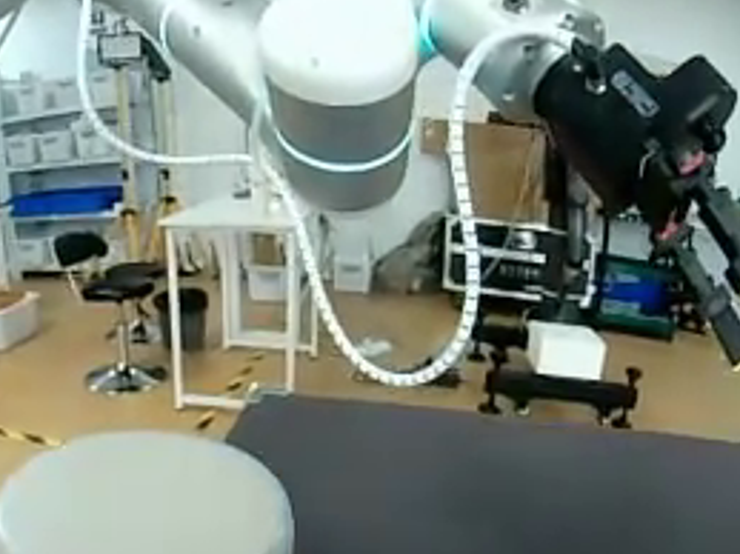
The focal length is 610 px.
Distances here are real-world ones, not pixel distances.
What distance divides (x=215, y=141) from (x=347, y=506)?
13.401 feet

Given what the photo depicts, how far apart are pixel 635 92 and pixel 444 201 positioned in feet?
12.734

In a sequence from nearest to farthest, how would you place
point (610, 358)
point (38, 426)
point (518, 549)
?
point (518, 549), point (38, 426), point (610, 358)

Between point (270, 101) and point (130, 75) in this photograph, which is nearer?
point (270, 101)

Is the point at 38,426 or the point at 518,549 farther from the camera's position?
the point at 38,426

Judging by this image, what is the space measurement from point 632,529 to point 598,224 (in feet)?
12.106

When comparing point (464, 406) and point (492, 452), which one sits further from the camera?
point (464, 406)

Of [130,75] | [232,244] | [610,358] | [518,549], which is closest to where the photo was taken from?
[518,549]

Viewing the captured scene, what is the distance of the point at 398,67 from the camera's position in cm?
35.5

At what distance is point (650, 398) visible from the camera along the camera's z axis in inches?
105.53

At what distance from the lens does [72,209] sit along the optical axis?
12.664 ft

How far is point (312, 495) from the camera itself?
0.417 metres

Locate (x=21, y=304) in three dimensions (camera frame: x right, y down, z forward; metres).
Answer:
(-1.749, 0.089, 2.713)

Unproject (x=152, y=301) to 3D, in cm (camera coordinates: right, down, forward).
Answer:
(-101.0, 10.2, 270.6)

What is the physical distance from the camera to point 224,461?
0.086 m

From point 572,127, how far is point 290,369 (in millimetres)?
1844

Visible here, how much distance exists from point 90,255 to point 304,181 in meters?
2.264

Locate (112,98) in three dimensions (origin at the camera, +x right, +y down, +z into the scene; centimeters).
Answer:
(-170.9, -134.3, 392.1)

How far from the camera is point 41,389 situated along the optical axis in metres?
2.196

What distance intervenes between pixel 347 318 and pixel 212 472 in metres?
3.342

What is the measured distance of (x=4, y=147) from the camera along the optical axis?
3.975m

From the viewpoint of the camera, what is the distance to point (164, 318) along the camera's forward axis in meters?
2.648

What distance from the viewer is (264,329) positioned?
115.62 inches
